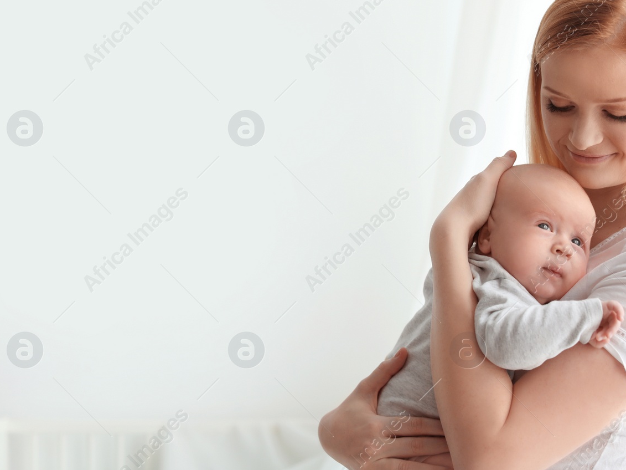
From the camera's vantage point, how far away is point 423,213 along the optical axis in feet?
9.39

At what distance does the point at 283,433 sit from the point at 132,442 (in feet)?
1.98

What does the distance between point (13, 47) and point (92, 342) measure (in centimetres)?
118

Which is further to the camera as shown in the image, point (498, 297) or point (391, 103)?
point (391, 103)

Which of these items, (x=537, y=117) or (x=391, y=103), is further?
(x=391, y=103)

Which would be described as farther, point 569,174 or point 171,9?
point 171,9

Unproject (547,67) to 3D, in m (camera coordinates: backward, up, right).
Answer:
(-0.94, 0.23, 0.32)

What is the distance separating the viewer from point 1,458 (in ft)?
8.94

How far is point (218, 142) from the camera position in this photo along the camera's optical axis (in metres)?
2.77

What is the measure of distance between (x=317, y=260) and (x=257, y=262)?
25cm

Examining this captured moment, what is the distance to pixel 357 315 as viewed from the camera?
2.92 meters

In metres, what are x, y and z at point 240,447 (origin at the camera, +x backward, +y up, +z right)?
(-2.78, -0.85, -0.29)

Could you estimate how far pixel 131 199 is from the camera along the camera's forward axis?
277 centimetres

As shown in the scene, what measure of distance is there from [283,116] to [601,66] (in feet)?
6.53

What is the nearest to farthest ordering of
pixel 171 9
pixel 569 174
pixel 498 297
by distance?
pixel 498 297 < pixel 569 174 < pixel 171 9

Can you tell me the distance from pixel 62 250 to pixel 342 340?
118cm

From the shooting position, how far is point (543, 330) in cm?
76

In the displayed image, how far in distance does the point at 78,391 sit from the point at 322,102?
153 cm

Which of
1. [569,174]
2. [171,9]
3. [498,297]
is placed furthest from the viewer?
[171,9]

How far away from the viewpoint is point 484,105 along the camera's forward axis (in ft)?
6.48

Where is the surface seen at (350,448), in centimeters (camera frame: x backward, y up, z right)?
(-97, -30, 5)

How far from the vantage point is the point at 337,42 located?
2.75 metres

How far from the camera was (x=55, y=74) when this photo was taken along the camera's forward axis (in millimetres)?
2713
